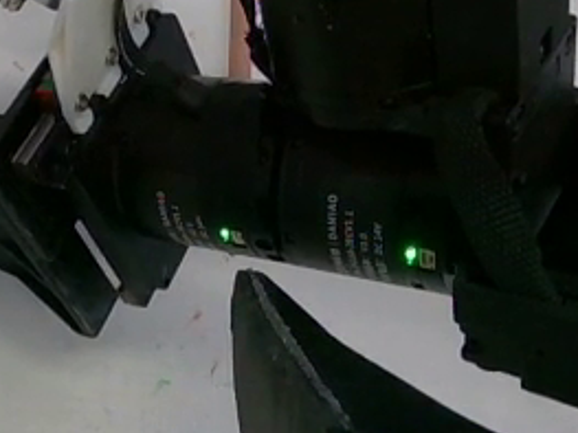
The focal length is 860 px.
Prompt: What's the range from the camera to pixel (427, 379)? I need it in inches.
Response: Around 20.8 in.

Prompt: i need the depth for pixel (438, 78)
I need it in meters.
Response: Around 0.210 m.

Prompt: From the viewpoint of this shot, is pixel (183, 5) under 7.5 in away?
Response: No.

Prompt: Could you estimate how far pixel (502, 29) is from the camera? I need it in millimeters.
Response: Around 195 mm.

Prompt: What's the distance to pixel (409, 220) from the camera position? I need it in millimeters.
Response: Around 235 mm.

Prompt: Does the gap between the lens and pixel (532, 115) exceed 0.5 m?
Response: No.

